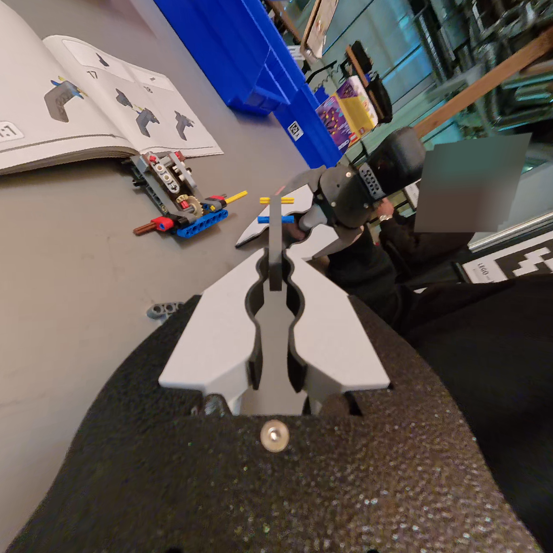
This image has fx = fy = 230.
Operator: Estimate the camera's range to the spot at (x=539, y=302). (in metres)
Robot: 0.264
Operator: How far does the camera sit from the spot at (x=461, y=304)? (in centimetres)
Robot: 33.1
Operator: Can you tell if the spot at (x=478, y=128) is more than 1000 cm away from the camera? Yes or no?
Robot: no
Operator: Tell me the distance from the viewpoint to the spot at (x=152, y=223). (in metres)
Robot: 0.171
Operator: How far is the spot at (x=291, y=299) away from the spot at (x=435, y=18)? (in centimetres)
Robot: 714.2
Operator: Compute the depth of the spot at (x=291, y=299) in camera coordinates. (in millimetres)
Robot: 106
